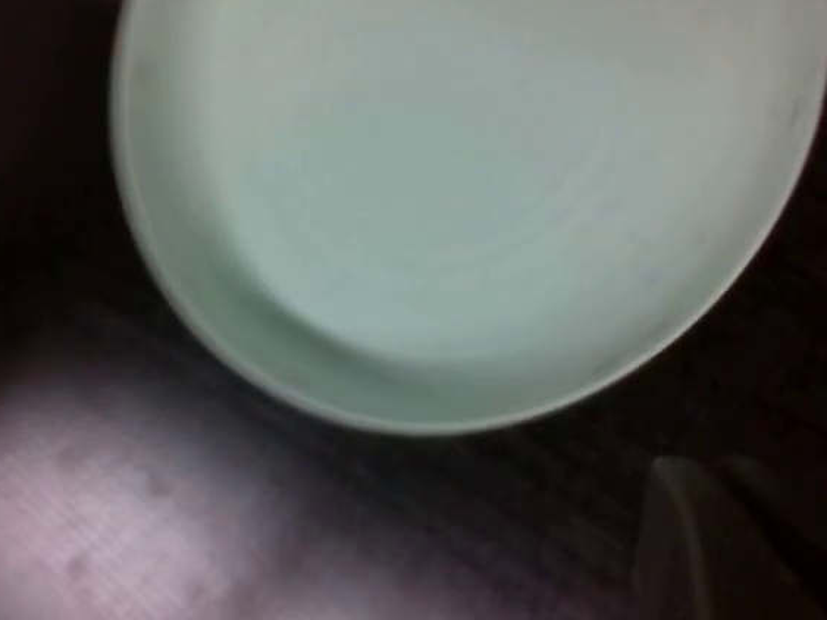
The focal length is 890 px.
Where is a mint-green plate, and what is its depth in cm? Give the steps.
Location: (447, 163)
Endpoints: (118, 174), (798, 174)
Size in the image = 798 - 118 = 680 px
Real size ≈ 20.6 cm
Distance = focal length × real size / size in the image = 890 × 20.6 / 680 = 27.0 cm
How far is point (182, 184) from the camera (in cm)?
29.2
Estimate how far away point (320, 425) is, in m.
0.271
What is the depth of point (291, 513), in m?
0.272
